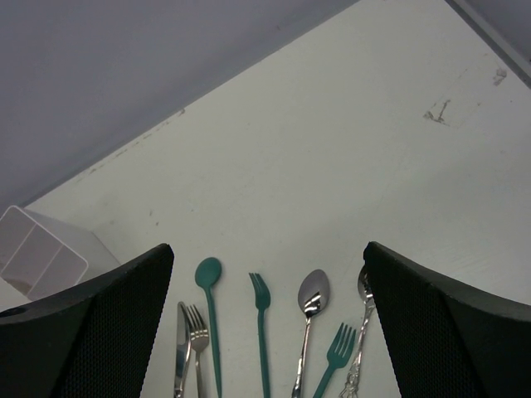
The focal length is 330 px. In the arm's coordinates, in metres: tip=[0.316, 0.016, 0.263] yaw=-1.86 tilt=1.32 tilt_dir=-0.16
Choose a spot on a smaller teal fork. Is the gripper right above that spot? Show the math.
Smaller teal fork: at (338, 344)
Where the gripper would land: (370, 303)
Error right in the image ~ -0.039 m
Error up in the image ~ -0.041 m
Image right, in the arm's axes = (cos(yaw), sin(yaw)) = (cos(-1.86), sin(-1.86)) = (-0.285, -0.958)
Image up, in the arm's axes = (-sin(yaw), cos(yaw)) = (0.958, -0.285)
Move = error right * image right + error up * image up = -0.039 * (-0.285, -0.958) + (-0.041) * (0.958, -0.285) = (-0.028, 0.049) m
Goal = tip + move = (0.316, 0.016) + (-0.028, 0.049) = (0.288, 0.065) m
Length of the move = sqrt((-0.028)**2 + 0.049**2) = 0.056 m
Lined up (within 0.02 m)? 0.056 >= 0.02, so no
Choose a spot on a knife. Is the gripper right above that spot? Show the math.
Knife: at (180, 348)
Where the gripper would land: (370, 303)
Error right in the image ~ -0.252 m
Error up in the image ~ -0.047 m
Image right, in the arm's axes = (cos(yaw), sin(yaw)) = (cos(-1.86), sin(-1.86)) = (-0.285, -0.958)
Image up, in the arm's axes = (-sin(yaw), cos(yaw)) = (0.958, -0.285)
Move = error right * image right + error up * image up = -0.252 * (-0.285, -0.958) + (-0.047) * (0.958, -0.285) = (0.027, 0.255) m
Goal = tip + move = (0.316, 0.016) + (0.027, 0.255) = (0.343, 0.271) m
Length of the move = sqrt(0.027**2 + 0.255**2) = 0.256 m
Lined up (within 0.02 m)? 0.256 >= 0.02, so no
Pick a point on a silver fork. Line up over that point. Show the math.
Silver fork: at (197, 341)
Where the gripper would land: (370, 303)
Error right in the image ~ -0.225 m
Error up in the image ~ -0.038 m
Image right, in the arm's axes = (cos(yaw), sin(yaw)) = (cos(-1.86), sin(-1.86)) = (-0.285, -0.958)
Image up, in the arm's axes = (-sin(yaw), cos(yaw)) = (0.958, -0.285)
Move = error right * image right + error up * image up = -0.225 * (-0.285, -0.958) + (-0.038) * (0.958, -0.285) = (0.028, 0.226) m
Goal = tip + move = (0.316, 0.016) + (0.028, 0.226) = (0.344, 0.242) m
Length of the move = sqrt(0.028**2 + 0.226**2) = 0.228 m
Lined up already (within 0.02 m)? 0.228 >= 0.02, so no
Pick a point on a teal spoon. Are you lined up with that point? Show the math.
Teal spoon: at (207, 271)
Where the gripper would land: (370, 303)
Error right in the image ~ -0.214 m
Error up in the image ~ 0.052 m
Image right, in the arm's axes = (cos(yaw), sin(yaw)) = (cos(-1.86), sin(-1.86)) = (-0.285, -0.958)
Image up, in the arm's axes = (-sin(yaw), cos(yaw)) = (0.958, -0.285)
Move = error right * image right + error up * image up = -0.214 * (-0.285, -0.958) + 0.052 * (0.958, -0.285) = (0.111, 0.190) m
Goal = tip + move = (0.316, 0.016) + (0.111, 0.190) = (0.427, 0.206) m
Length of the move = sqrt(0.111**2 + 0.190**2) = 0.220 m
Lined up (within 0.02 m)? 0.220 >= 0.02, so no
